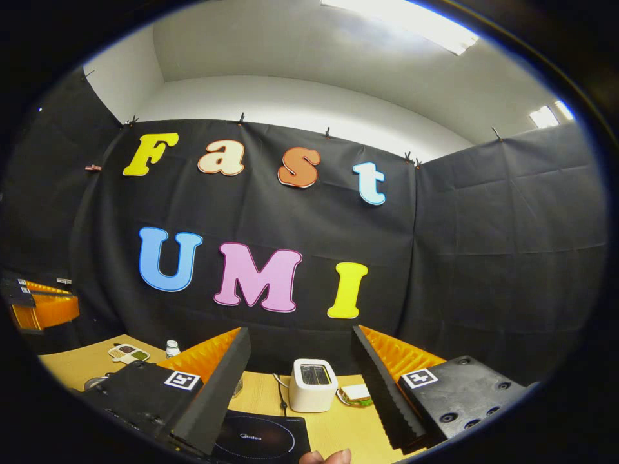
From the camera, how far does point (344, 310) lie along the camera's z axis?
91.1 cm

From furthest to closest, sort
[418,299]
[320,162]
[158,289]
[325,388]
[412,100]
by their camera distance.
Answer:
[412,100], [320,162], [418,299], [158,289], [325,388]

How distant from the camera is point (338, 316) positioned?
89.8 centimetres

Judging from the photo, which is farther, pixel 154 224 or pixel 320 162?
pixel 320 162

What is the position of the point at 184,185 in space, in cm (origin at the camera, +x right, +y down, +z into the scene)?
(-61.4, -26.7, 86.7)

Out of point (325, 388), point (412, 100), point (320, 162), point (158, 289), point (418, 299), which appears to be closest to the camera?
point (325, 388)

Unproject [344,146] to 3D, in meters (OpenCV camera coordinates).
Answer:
(0.225, -0.609, 1.195)

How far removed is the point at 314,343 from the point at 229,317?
0.416 meters

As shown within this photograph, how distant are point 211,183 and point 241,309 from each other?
0.697 m

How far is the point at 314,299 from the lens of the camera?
901 mm

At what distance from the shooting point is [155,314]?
0.699 meters

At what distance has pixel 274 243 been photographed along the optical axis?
939 mm

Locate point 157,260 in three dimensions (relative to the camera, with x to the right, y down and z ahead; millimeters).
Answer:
(-697, 142, 758)

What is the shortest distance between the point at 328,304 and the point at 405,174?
102.8 centimetres

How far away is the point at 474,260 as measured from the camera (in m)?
0.725

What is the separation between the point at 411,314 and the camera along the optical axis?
35.97 inches

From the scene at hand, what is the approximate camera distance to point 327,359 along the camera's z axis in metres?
0.831

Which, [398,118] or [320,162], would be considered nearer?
[320,162]

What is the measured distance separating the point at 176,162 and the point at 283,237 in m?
0.730

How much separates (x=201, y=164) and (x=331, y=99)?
59.27 inches

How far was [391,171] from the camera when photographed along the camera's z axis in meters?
1.200

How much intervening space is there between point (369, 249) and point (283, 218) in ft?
1.509

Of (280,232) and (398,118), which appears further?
(398,118)
